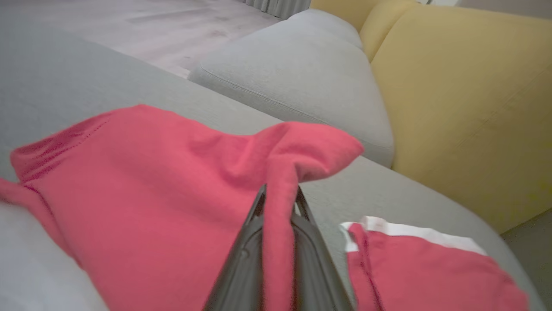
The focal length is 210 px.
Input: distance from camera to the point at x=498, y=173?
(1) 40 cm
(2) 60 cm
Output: 1
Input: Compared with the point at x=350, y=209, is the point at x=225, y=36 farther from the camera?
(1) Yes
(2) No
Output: 1
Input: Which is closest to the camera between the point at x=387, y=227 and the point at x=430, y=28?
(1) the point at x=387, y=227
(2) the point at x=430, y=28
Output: 1
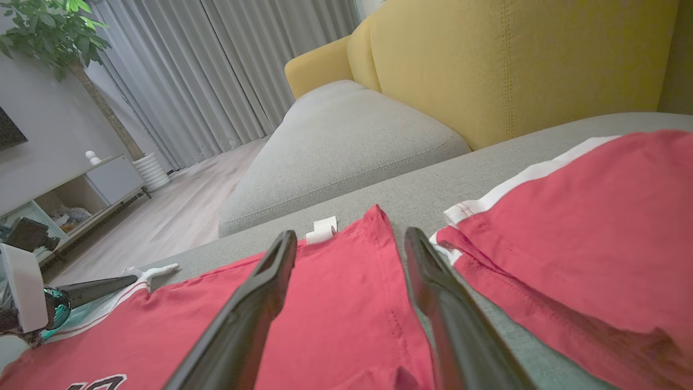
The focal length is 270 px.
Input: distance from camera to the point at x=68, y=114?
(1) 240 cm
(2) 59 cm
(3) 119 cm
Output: 1
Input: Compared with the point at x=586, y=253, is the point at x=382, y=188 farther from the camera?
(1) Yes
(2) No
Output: 1
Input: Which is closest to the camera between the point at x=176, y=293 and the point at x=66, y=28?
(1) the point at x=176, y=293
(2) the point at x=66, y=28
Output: 1
